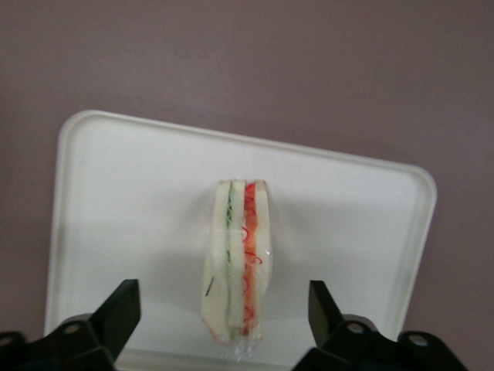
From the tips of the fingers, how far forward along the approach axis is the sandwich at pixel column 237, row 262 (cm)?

about 6.7 centimeters

